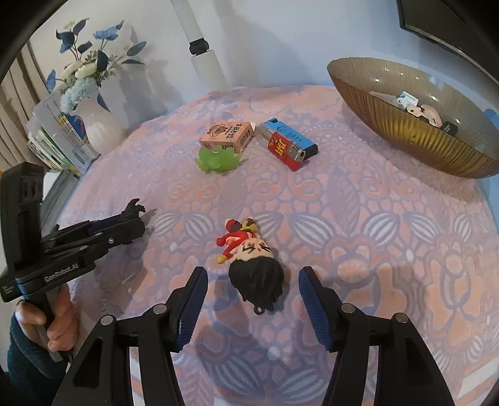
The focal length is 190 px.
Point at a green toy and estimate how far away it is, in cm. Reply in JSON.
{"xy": [217, 161], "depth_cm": 19.2}
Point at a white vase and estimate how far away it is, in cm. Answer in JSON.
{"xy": [100, 125], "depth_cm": 29.2}
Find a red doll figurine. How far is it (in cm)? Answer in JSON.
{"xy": [249, 253], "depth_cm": 11.8}
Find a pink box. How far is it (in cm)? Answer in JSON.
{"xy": [228, 136], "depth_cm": 20.6}
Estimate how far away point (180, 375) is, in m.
0.098
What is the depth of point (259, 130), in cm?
20.9
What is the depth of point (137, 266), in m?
0.160
